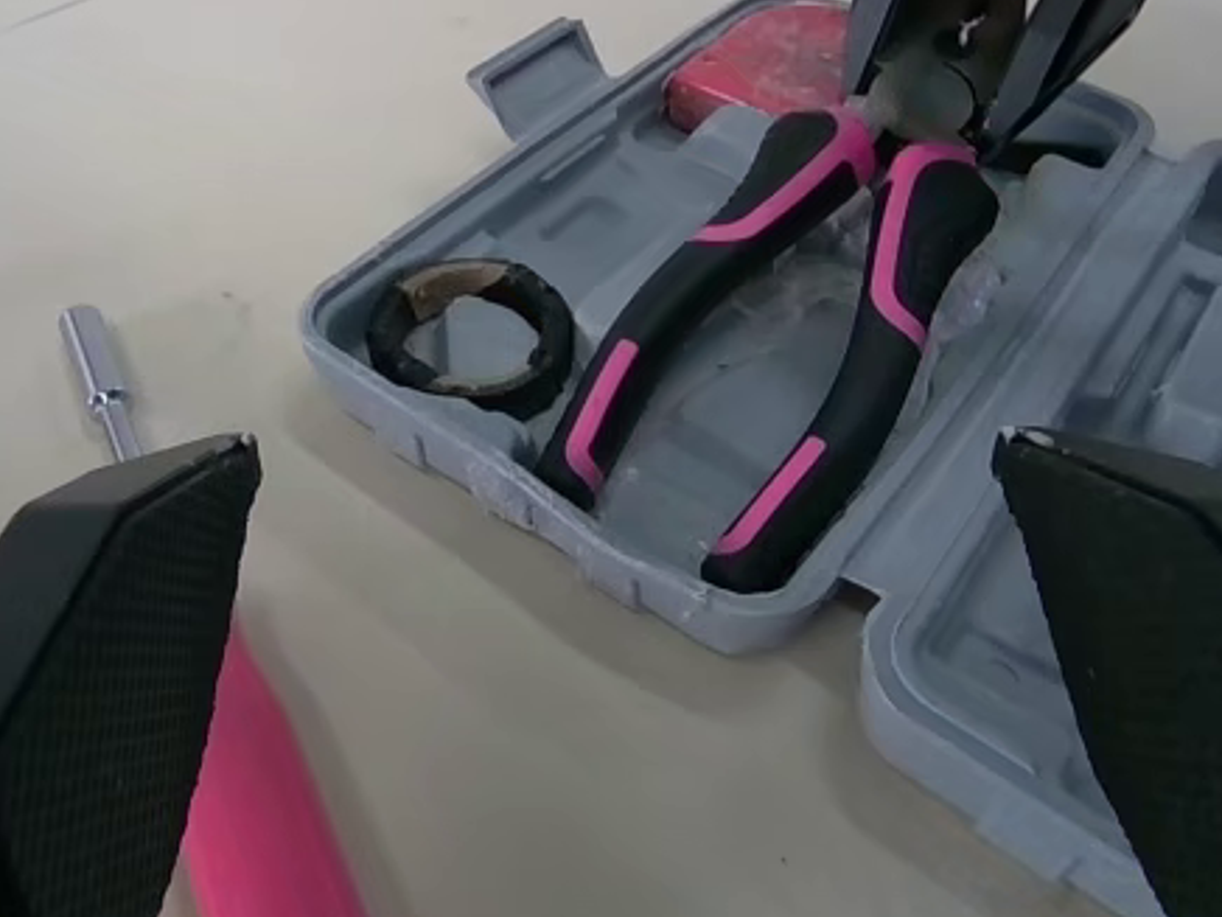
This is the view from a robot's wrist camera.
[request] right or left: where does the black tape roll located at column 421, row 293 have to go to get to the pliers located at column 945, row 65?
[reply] Right.
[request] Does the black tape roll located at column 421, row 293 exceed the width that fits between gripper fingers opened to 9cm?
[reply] No.
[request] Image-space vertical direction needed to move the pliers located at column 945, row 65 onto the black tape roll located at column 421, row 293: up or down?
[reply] Down.
